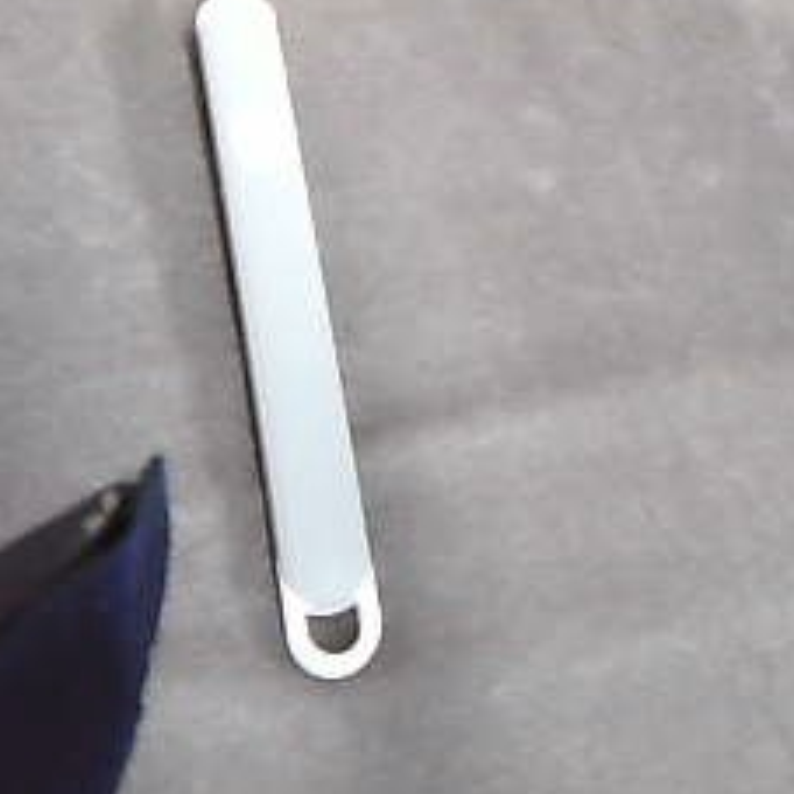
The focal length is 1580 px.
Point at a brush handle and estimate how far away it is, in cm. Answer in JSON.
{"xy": [323, 561], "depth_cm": 32.4}
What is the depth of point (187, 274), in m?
0.364
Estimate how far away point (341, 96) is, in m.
0.411
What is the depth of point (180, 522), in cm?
33.0
